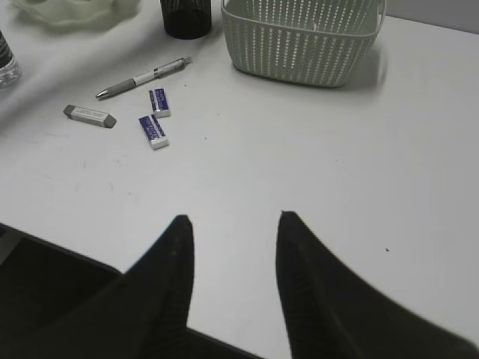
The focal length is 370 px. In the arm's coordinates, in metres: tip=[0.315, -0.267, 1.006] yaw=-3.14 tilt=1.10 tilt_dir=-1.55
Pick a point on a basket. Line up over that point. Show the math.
Basket: pixel (301, 41)
Spot straight below the gripper: below the image
Error right in the image: about 0.082 m
Error up in the image: about 0.347 m
Image right, in the arm's axes = (cos(yaw), sin(yaw)) = (cos(-3.14), sin(-3.14)) = (-1.000, -0.002)
Image up, in the arm's axes = (-sin(yaw), cos(yaw)) = (0.002, -1.000)
Move = error right * image right + error up * image up = 0.082 * (-1.000, -0.002) + 0.347 * (0.002, -1.000) = (-0.081, -0.347) m
Target = tip + move = (0.315, -0.267) + (-0.081, -0.347) = (0.234, -0.614) m
Distance to move = sqrt((-0.081)^2 + (-0.347)^2) = 0.356 m
Lined up before moving (within 0.02 m)? 0.356 >= 0.02, so no
